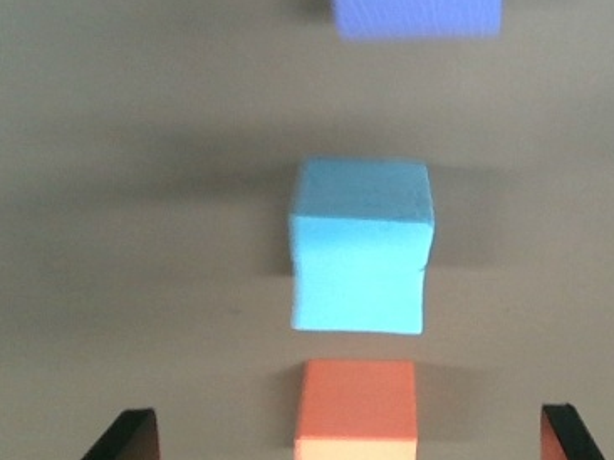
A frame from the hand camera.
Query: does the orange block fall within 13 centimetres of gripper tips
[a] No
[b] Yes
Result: a
